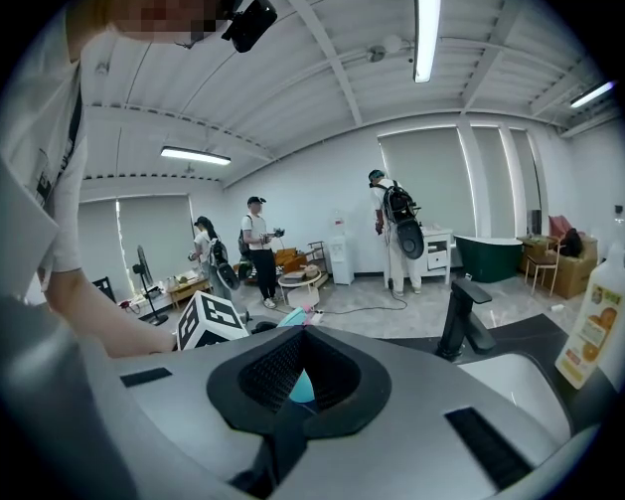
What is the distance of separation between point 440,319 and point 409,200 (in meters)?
1.364

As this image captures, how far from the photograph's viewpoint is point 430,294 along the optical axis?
1690 mm

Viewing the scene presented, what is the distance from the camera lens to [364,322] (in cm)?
158.4

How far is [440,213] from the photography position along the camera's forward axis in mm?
2058

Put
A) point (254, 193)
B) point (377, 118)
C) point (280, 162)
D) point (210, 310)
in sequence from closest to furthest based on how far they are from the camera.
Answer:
point (210, 310), point (377, 118), point (280, 162), point (254, 193)

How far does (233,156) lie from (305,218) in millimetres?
1980

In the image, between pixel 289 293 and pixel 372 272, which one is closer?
pixel 289 293

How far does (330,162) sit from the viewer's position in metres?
2.523

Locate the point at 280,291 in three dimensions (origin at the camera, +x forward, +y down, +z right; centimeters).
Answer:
(269.1, 77.3, -58.6)

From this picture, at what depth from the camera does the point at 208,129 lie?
5.046ft

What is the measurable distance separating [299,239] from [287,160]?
1.668 metres

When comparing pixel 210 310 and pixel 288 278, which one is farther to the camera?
pixel 288 278

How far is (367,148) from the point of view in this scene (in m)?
2.231

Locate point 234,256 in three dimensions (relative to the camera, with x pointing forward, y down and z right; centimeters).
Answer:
(397.3, 19.7, -219.2)

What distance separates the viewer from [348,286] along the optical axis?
2.504 metres

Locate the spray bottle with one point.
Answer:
[303,389]

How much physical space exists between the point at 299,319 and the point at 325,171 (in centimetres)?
282.8

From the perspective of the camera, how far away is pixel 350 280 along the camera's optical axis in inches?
102.62
